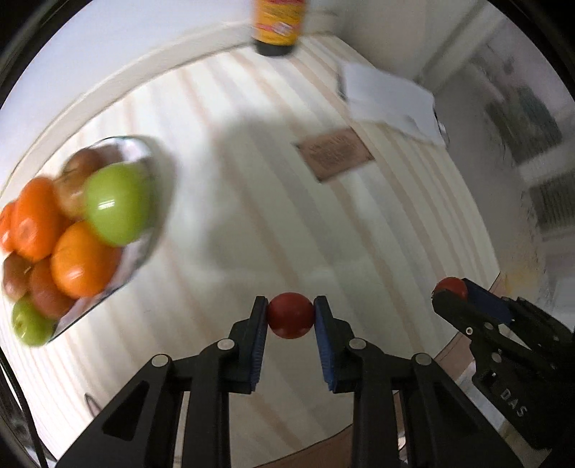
Q: how far away is point 451,289 from the camera in this shot
A: 5.3 inches
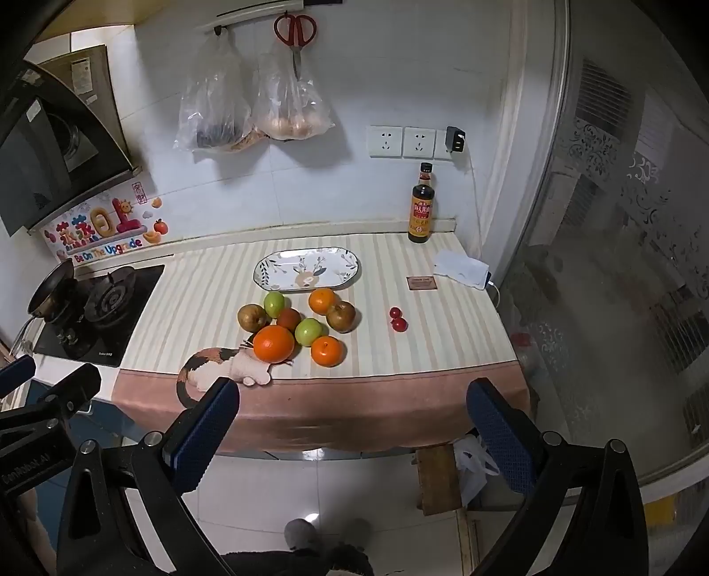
Q: how far away is point 354,139 from the camera in this shot
A: 24.5 inches
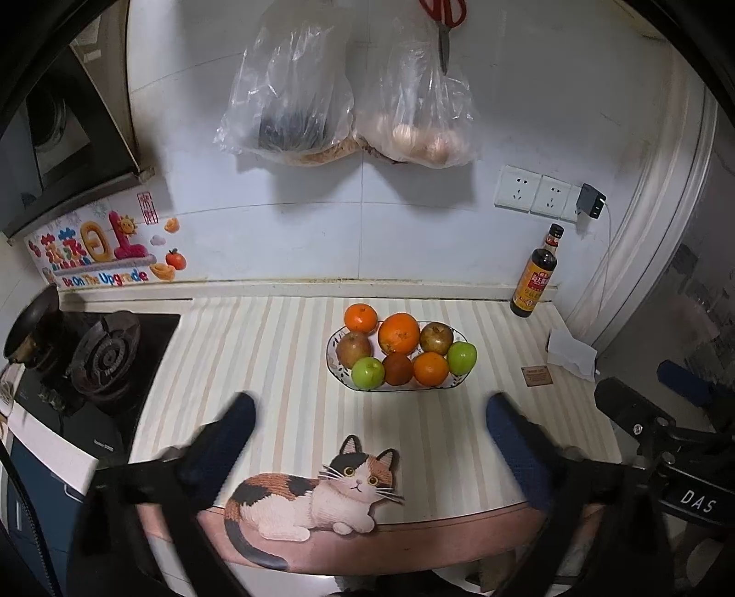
Q: how far away is point 348,505 from the camera in this shot
A: 13.6 inches
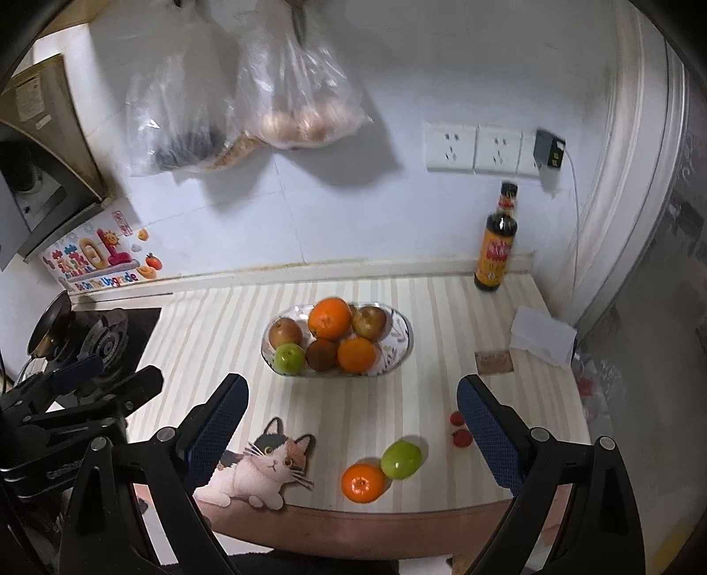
Q: how far away is point 430,90 from the camera in this shot
A: 12.4 inches
